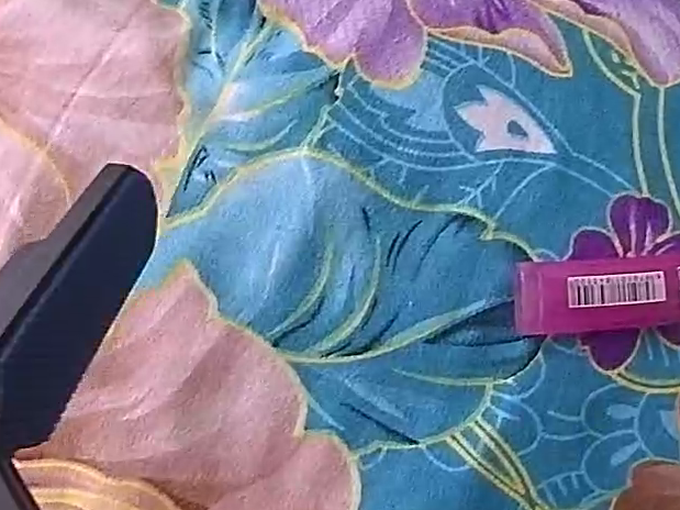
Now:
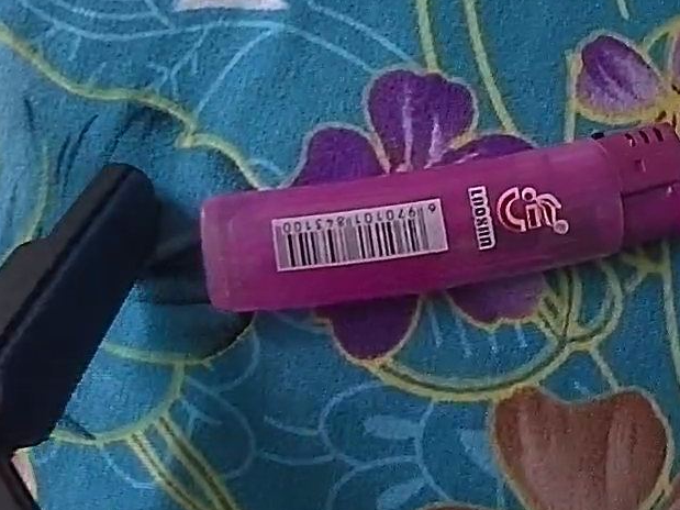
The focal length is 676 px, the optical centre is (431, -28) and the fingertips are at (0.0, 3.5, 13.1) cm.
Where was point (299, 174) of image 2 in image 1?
[569, 256]
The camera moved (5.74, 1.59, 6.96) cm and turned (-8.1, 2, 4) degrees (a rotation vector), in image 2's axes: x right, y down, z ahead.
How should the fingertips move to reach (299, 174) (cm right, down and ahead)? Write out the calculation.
Same point in image 1: (569, 256)
Lens distortion: too large to triangulate
Depth ≈ 10.9 cm
Right of the camera ≈ -2.2 cm
Down from the camera ≈ 3.4 cm
Offset = (right, down, depth) - fingertips = (-2.2, 3.4, 10.9) - (0.0, 3.5, 13.1) = (-2.2, -0.1, -2.2) cm
If I closed now, would that point be between the fingertips? maybe
